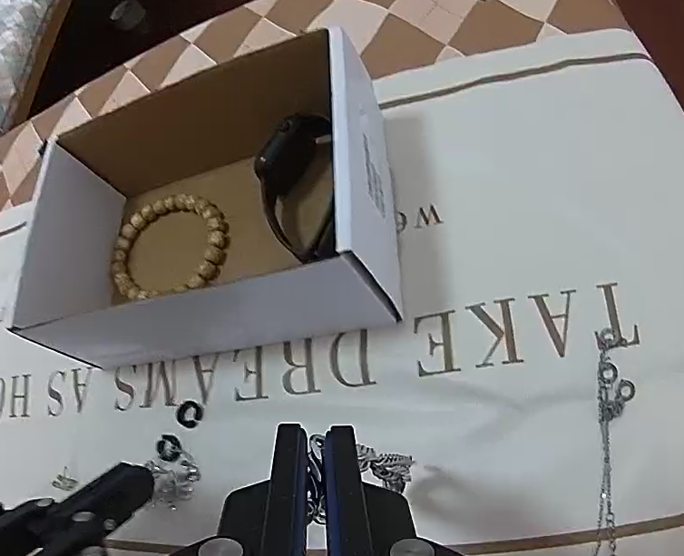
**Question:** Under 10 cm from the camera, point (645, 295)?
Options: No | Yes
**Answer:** No

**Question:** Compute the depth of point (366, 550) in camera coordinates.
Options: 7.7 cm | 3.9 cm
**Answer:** 7.7 cm

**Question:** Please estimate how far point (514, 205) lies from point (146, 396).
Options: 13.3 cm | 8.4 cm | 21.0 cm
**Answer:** 21.0 cm

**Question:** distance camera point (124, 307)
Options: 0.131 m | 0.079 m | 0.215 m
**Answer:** 0.215 m

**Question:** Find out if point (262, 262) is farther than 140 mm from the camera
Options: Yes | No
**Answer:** Yes

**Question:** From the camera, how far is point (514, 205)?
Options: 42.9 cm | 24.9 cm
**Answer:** 24.9 cm

